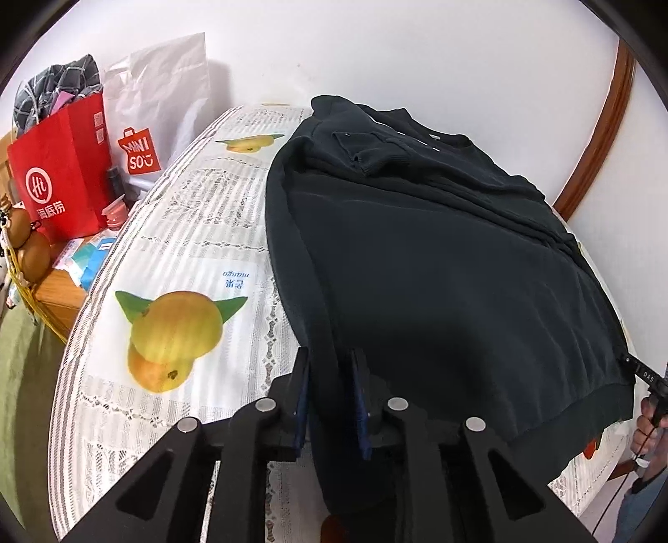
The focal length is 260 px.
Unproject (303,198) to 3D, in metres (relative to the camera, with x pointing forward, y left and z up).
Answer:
(0.191, 0.021, 0.071)

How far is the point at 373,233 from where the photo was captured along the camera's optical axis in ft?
0.597

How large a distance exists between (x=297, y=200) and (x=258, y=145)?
0.136 m

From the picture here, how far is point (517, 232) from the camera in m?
0.256

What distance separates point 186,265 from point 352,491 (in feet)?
0.509

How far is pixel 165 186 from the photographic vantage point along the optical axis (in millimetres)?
192

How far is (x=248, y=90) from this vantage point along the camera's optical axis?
15.17 inches

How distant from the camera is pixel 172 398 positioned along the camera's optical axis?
3.84 inches

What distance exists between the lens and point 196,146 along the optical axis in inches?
9.77

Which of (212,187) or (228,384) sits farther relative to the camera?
(212,187)

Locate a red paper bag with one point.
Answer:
(62, 180)

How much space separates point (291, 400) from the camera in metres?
0.077

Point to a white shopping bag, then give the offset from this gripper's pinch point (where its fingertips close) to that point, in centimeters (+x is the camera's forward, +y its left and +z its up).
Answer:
[158, 105], offset (14.2, 28.4, 34.0)

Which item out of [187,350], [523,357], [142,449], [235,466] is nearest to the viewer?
[235,466]

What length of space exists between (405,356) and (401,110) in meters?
0.509

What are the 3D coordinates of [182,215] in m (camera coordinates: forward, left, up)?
(0.171, 0.115, 0.057)

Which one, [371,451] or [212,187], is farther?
[212,187]

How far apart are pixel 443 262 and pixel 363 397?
5.50 inches

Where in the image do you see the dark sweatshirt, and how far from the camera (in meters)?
[438, 267], 0.176 meters

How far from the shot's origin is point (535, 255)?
8.92 inches
